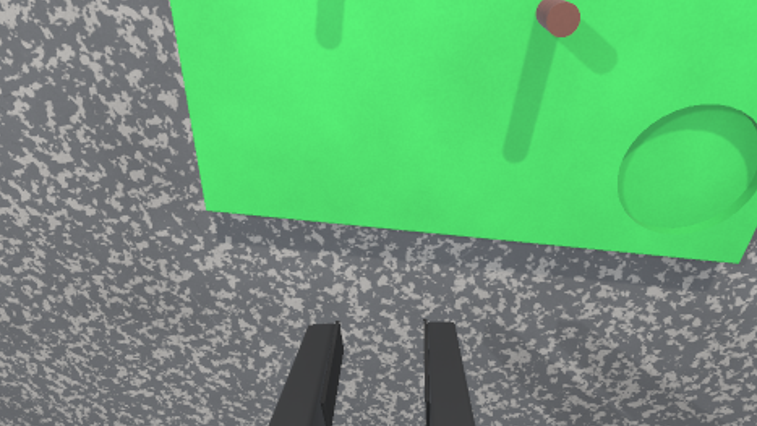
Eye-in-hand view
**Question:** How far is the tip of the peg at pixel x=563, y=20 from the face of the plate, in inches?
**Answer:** 0.7 inches

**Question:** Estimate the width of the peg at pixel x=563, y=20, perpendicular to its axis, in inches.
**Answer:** 0.3 inches

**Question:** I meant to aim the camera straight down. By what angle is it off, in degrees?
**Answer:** 30 degrees

